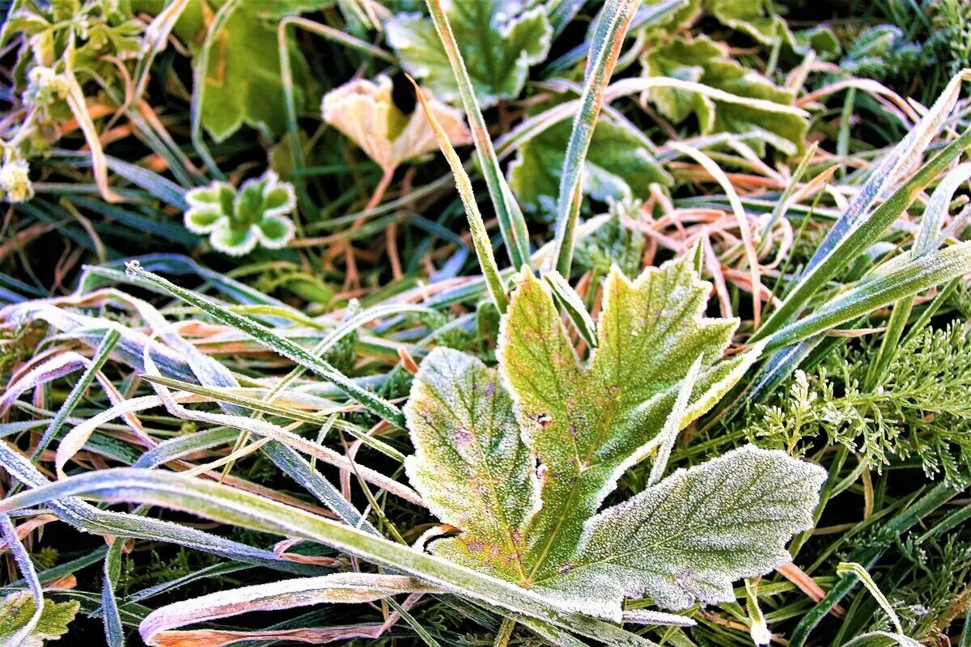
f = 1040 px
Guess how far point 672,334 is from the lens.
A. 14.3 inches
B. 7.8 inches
B. 7.8 inches
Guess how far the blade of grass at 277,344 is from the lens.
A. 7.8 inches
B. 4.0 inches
A. 7.8 inches
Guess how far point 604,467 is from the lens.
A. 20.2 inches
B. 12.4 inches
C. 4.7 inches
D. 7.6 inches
D. 7.6 inches
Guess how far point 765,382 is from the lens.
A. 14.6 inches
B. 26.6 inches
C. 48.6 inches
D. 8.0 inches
D. 8.0 inches
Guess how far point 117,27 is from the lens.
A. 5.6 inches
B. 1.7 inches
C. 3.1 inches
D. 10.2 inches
D. 10.2 inches
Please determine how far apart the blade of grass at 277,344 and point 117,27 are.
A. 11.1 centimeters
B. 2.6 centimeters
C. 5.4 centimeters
A. 11.1 centimeters
